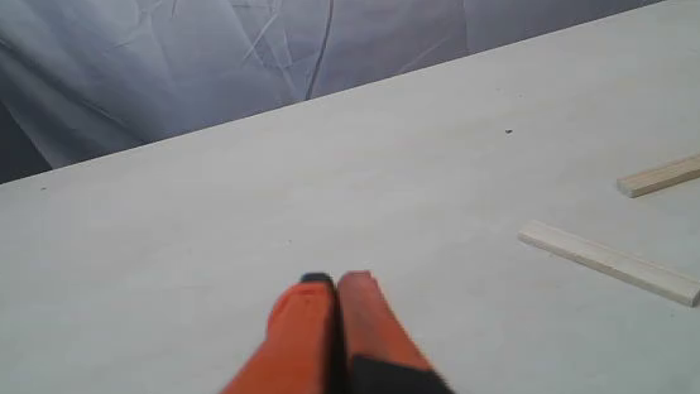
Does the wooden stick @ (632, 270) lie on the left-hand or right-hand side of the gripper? Right
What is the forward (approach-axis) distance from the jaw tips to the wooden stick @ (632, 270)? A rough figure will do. Approx. 0.22 m
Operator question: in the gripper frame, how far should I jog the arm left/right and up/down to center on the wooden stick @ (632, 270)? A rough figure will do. 0.18 m to the right, 0.12 m down
